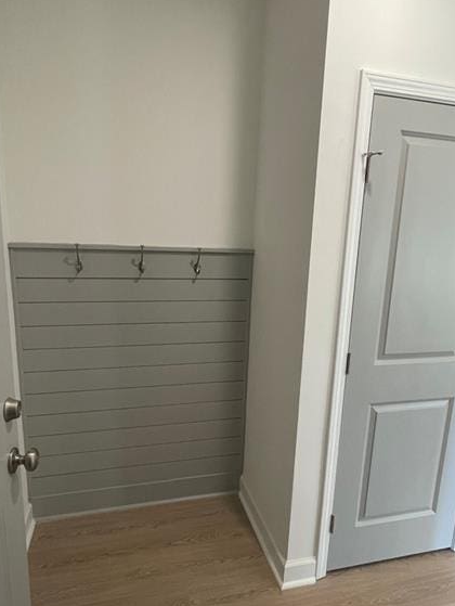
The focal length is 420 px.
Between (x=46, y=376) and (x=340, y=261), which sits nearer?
(x=340, y=261)

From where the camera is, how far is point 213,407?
2386mm

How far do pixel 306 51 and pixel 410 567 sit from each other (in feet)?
7.67

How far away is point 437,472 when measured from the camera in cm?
199

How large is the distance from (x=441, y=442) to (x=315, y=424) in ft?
2.23

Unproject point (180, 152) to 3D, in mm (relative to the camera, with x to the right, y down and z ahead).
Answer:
(-230, -733, 2115)

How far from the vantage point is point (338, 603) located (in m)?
1.77

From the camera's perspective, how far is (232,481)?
8.16 feet

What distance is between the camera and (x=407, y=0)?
155cm

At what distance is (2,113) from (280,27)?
1.27 meters

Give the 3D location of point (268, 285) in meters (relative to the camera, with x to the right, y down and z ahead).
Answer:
(0.20, -0.08, 2.07)

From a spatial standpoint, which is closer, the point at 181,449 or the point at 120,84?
the point at 120,84

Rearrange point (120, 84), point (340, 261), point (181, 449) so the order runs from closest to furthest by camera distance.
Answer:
point (340, 261)
point (120, 84)
point (181, 449)

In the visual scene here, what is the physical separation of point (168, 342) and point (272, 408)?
0.65 meters

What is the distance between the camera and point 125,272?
2.13 m

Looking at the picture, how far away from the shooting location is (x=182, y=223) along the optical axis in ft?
7.12

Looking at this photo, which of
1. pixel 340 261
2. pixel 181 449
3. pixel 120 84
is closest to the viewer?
pixel 340 261

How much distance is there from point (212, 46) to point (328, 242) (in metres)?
1.17

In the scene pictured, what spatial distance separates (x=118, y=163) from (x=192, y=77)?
1.76ft

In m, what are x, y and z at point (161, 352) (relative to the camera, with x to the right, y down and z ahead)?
(-0.35, 0.27, 2.25)

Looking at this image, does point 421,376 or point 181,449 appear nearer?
point 421,376

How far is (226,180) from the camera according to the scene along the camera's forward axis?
2195mm

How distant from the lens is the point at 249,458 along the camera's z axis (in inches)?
93.0
